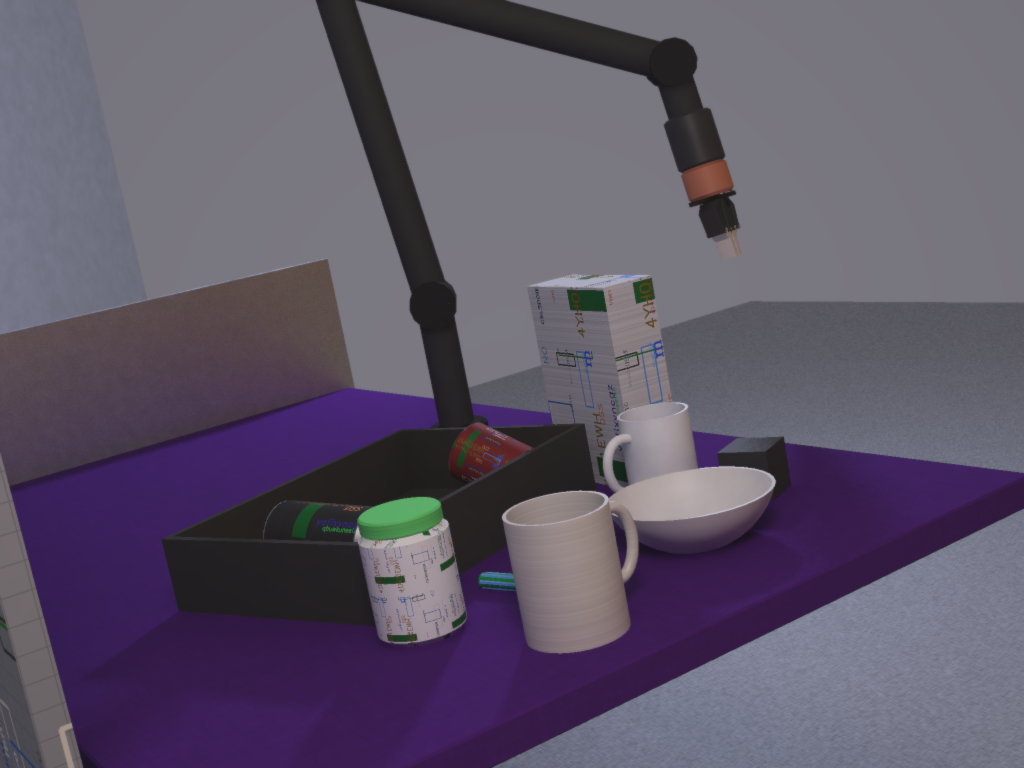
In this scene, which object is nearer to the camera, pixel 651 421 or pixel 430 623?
pixel 430 623

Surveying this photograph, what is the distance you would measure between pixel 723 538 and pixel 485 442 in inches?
12.95

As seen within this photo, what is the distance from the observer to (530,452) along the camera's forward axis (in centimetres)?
139.2

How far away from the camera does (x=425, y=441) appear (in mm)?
1600

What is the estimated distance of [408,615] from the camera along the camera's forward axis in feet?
3.652

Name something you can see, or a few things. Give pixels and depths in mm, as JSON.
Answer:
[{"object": "box", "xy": [599, 354], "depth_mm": 1439}, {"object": "mug", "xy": [570, 569], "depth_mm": 1038}]

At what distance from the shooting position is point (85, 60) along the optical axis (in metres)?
5.905

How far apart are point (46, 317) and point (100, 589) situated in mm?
4061

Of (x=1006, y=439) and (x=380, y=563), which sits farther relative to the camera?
(x=1006, y=439)

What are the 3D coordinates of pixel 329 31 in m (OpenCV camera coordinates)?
(-0.227, -0.438, 1.690)

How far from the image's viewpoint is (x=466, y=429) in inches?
57.13

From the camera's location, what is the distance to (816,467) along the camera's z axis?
141.6cm

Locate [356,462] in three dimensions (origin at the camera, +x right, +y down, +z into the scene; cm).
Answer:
(-17.7, 8.9, 154.9)

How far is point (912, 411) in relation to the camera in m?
4.633

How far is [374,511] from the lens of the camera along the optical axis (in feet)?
3.758

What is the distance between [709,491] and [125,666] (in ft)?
1.850

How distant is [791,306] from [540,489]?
596.5cm

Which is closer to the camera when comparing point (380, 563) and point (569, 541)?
point (569, 541)
